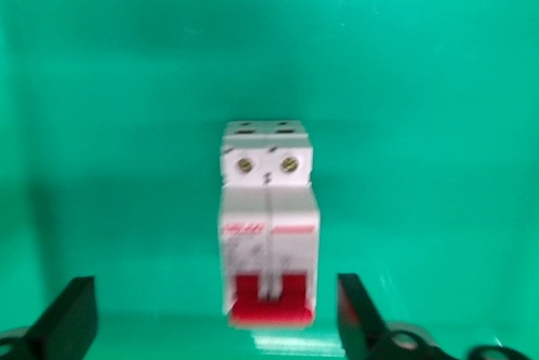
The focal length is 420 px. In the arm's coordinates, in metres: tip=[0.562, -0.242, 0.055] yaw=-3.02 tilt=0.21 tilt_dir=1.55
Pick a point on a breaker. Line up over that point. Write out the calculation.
Breaker: at (268, 210)
Spot straight below the gripper: (216, 283)
Offset right in the picture ≈ 0.021 m
Offset up in the picture ≈ 0.031 m
Picture right, in the arm's axes = (cos(yaw), sin(yaw)) = (cos(-3.02), sin(-3.02)) = (-0.993, -0.121)
Picture up, in the arm's axes = (-sin(yaw), cos(yaw)) = (0.121, -0.993)
Move = offset right * picture right + offset up * picture up = 0.021 * (-0.993, -0.121) + 0.031 * (0.121, -0.993) = (-0.017, -0.033) m
Target = tip + move = (0.562, -0.242) + (-0.017, -0.033) = (0.545, -0.275) m
Length of the move = sqrt((-0.017)^2 + (-0.033)^2) = 0.037 m
Lined up before the move (within 0.02 m)? 0.037 >= 0.02, so no
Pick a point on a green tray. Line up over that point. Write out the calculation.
Green tray: at (90, 38)
Spot straight below the gripper: (216, 283)
Offset right in the picture ≈ -0.060 m
Offset up in the picture ≈ 0.088 m
Picture right, in the arm's axes = (cos(yaw), sin(yaw)) = (cos(-3.02), sin(-3.02)) = (-0.993, -0.121)
Picture up, in the arm's axes = (-sin(yaw), cos(yaw)) = (0.121, -0.993)
Move = offset right * picture right + offset up * picture up = -0.060 * (-0.993, -0.121) + 0.088 * (0.121, -0.993) = (0.070, -0.080) m
Target = tip + move = (0.562, -0.242) + (0.070, -0.080) = (0.632, -0.322) m
Length of the move = sqrt(0.070^2 + (-0.080)^2) = 0.106 m
Lined up before the move (within 0.02 m)? 0.106 >= 0.02, so no
